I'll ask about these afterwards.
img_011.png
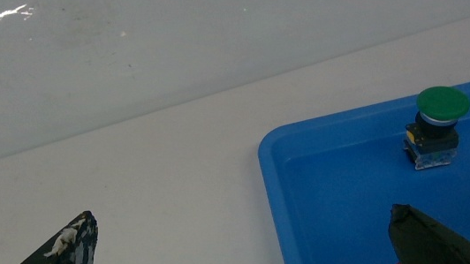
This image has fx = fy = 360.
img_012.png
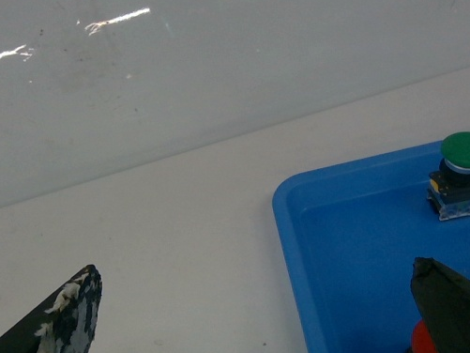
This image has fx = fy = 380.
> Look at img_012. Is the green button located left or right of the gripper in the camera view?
Right.
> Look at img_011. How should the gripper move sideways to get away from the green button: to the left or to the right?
Left.
